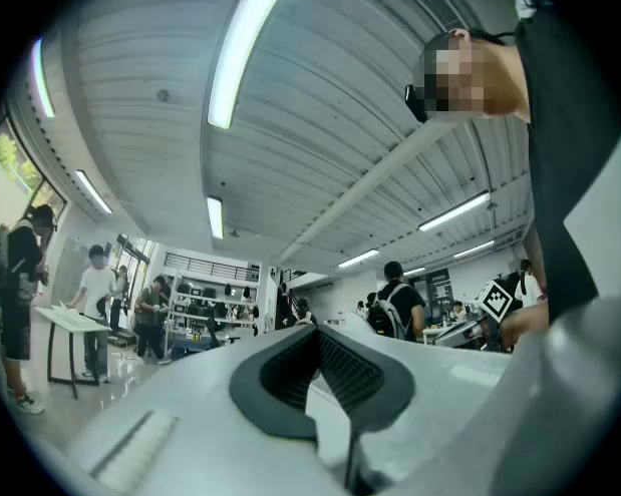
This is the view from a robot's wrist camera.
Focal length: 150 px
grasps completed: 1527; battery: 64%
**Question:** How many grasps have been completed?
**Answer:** 1527 grasps have been completed.

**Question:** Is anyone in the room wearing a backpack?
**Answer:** Yes, someone in the room is wearing a backpack.

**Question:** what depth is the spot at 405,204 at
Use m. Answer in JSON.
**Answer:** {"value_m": 2.22}

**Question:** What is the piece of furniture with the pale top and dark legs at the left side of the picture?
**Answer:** A table

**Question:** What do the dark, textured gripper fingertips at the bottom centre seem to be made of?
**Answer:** They seem to be made of black rubber or a similar soft plastic.

